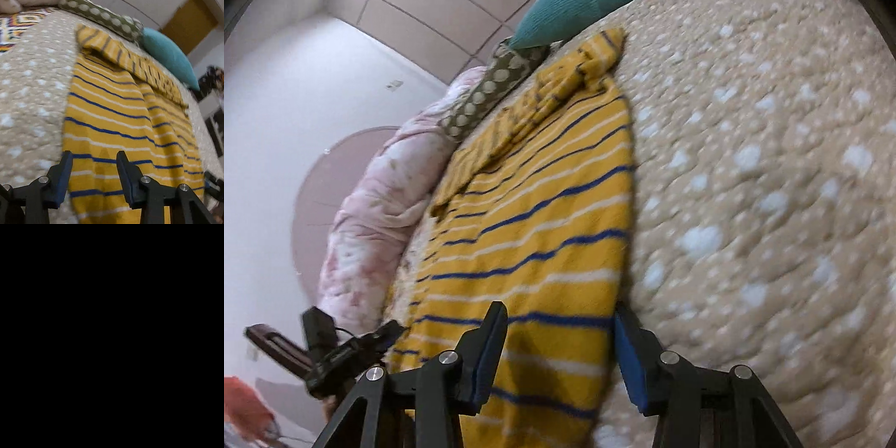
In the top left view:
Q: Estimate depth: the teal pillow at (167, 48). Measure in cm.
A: 55 centimeters
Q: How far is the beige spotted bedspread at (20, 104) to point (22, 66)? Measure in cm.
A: 8 centimeters
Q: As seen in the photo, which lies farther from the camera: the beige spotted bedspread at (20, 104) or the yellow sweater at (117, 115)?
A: The yellow sweater
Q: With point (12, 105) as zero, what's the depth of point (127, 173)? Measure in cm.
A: -3 centimeters
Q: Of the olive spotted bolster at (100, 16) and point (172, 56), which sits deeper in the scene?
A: Point (172, 56)
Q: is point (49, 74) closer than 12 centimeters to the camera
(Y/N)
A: N
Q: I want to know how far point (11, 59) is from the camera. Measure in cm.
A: 15 centimeters
